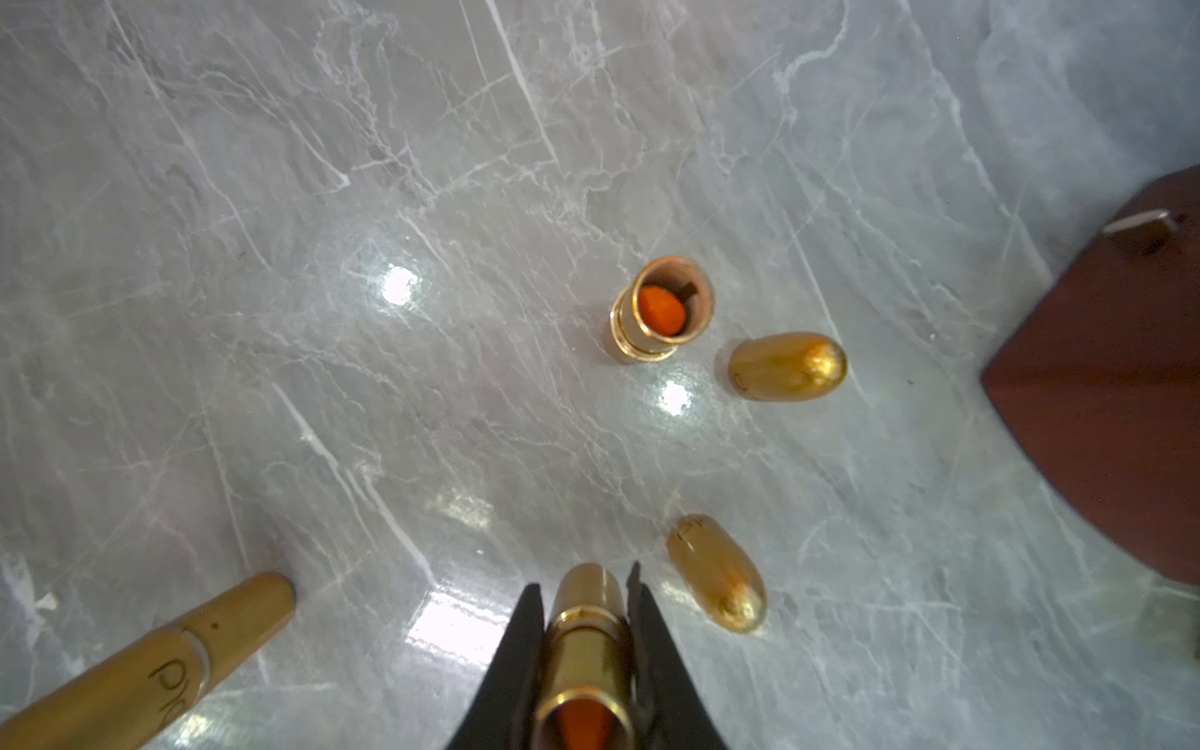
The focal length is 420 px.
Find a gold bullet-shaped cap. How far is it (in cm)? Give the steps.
Position in the image: (589, 654)
Edge pixels: (544, 656), (630, 656)
Size in pixels = 630 - 544 = 86 px
Actual size ≈ 1.5 cm
Distance from the camera = focal length × actual size / size in pixels = 420 × 1.5 / 86 = 7.3 cm
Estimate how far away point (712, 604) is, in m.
0.105
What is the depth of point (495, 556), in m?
0.135
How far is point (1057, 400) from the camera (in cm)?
12.4
